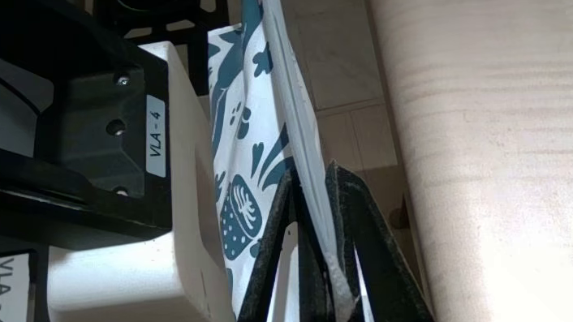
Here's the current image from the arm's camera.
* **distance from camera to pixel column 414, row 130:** 387 mm
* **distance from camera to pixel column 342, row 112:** 1245 mm
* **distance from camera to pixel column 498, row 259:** 328 mm
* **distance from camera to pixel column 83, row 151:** 226 mm
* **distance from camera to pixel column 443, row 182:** 360 mm
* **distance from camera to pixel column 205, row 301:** 263 mm
